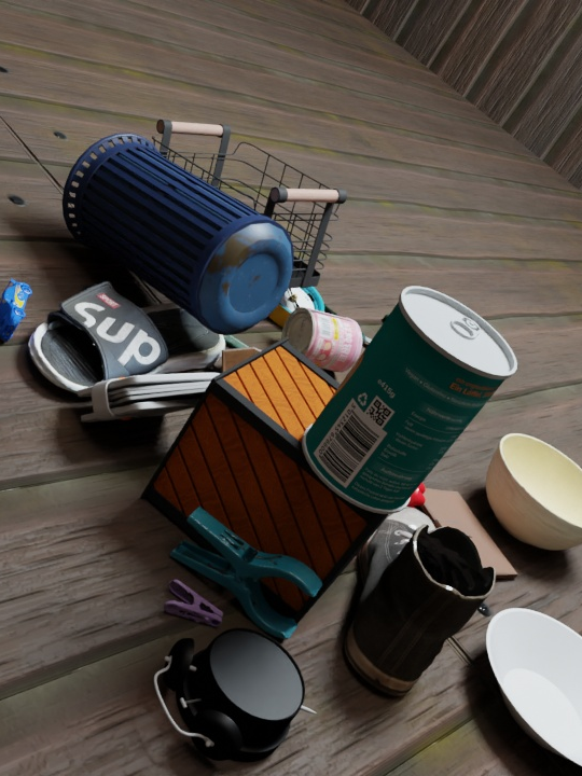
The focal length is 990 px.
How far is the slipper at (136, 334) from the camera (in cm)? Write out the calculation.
Opposite edges: (41, 373), (221, 334)
Physical size across the line of sight ≈ 18.6 cm
Size in the image = sqrt((221 - 41)^2 + (373 - 334)^2) = 184 px
Depth = focal length * physical size / size in the image = 990 * 18.6 / 184 = 100.1 cm
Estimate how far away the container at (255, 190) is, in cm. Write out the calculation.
Opposite edges: (154, 139), (332, 238)
Physical size across the line of sight ≈ 24.8 cm
Size in the image = sqrt((332 - 154)^2 + (238 - 139)^2) = 204 px
Depth = focal length * physical size / size in the image = 990 * 24.8 / 204 = 120.4 cm
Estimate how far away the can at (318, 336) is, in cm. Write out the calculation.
Opposite edges: (283, 326), (362, 352)
Physical size across the line of sight ≈ 10.0 cm
Size in the image = sqrt((362 - 283)^2 + (352 - 326)^2) = 83 px
Depth = focal length * physical size / size in the image = 990 * 10.0 / 83 = 119.3 cm
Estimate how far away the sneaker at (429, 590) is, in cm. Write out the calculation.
Opposite edges: (465, 533), (349, 667)
Physical size across the line of sight ≈ 15.9 cm
Size in the image = sqrt((465 - 349)^2 + (667 - 533)^2) = 177 px
Depth = focal length * physical size / size in the image = 990 * 15.9 / 177 = 88.9 cm
